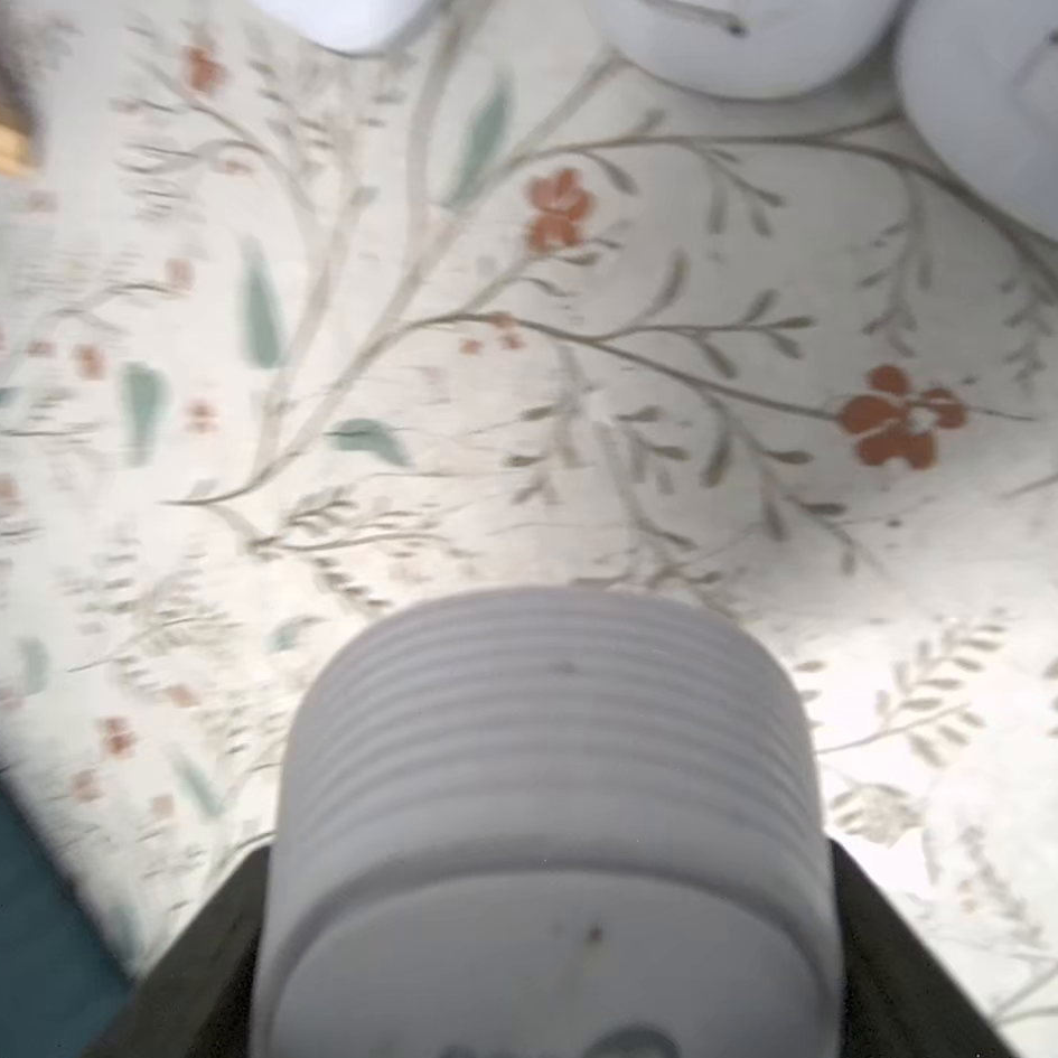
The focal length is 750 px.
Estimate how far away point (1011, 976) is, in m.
0.145
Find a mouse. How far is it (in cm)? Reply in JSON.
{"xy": [546, 897], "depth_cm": 5.9}
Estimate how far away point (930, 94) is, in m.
0.105
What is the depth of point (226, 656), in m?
0.237
